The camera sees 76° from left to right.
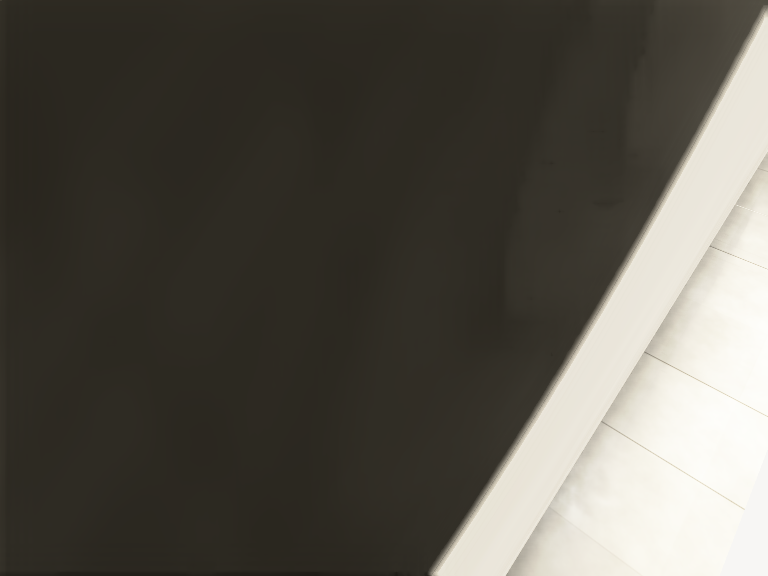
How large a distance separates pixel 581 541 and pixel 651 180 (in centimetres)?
107.8

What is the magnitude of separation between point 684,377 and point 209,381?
65.62 inches

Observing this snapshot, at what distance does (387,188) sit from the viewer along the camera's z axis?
0.112 meters

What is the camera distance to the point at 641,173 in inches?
13.97

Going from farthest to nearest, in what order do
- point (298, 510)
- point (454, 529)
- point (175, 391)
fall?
point (454, 529), point (298, 510), point (175, 391)

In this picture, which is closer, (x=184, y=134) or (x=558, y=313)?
(x=184, y=134)

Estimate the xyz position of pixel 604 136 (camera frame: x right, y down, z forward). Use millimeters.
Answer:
(105, -72, 232)

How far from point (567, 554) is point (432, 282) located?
4.152ft

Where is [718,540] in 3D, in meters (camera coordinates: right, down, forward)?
(0.799, 0.603, 1.169)

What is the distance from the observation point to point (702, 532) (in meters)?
1.182

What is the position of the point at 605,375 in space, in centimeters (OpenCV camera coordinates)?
(2.4, 0.9, 5.2)

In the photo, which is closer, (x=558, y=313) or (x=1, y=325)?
(x=1, y=325)

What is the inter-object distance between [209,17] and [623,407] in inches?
61.62

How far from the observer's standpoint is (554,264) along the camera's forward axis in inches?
10.98

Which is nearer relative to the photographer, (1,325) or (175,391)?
(1,325)

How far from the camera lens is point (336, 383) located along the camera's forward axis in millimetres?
139

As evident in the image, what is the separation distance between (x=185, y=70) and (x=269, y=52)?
0.014 metres

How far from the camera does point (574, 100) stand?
0.178 m

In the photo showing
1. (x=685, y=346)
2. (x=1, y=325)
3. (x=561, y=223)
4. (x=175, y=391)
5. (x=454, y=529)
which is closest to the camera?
(x=1, y=325)

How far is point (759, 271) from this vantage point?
1.712 metres

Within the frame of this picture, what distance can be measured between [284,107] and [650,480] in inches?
58.30

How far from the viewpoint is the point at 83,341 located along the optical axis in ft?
0.232

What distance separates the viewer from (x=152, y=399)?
8.7 centimetres
